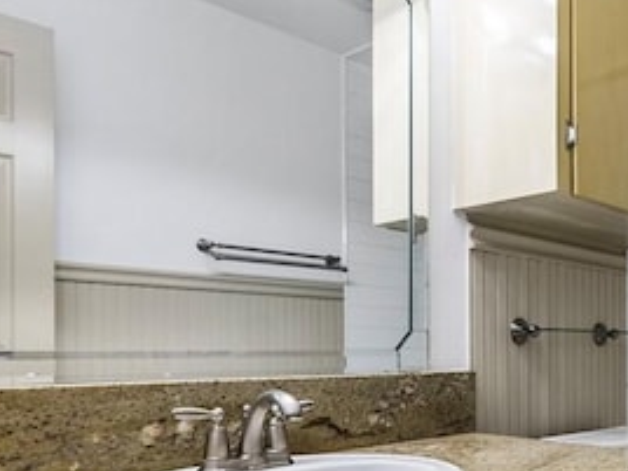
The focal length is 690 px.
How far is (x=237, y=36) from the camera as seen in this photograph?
1.35m

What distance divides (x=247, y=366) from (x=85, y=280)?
0.94ft

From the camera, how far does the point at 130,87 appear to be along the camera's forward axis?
1220 millimetres

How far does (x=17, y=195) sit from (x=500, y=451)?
841 mm

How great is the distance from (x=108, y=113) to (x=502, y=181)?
74cm

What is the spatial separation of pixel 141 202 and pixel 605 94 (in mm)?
942

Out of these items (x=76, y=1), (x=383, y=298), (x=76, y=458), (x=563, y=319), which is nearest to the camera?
(x=76, y=458)

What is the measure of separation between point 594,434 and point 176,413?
3.62 ft

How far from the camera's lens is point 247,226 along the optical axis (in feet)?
4.29

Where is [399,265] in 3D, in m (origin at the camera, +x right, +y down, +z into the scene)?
(0.19, 0.07, 1.49)

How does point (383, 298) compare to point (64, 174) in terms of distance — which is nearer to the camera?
point (64, 174)

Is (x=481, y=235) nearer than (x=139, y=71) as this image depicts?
No

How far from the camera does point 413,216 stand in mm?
1530

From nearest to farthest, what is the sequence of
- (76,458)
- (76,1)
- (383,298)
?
(76,458), (76,1), (383,298)

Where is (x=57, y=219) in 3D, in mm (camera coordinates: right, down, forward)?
(-350, -14, 1122)

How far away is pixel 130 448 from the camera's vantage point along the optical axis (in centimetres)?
103

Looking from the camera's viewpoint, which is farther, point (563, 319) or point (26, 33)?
point (563, 319)

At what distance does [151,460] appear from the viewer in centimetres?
105

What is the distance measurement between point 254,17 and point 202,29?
119 mm

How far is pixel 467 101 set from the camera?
5.12 feet

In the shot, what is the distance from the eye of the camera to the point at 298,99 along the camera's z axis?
142 cm

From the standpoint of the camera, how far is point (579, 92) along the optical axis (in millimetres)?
1364

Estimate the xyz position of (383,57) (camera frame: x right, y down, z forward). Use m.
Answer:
(0.16, -0.38, 1.54)
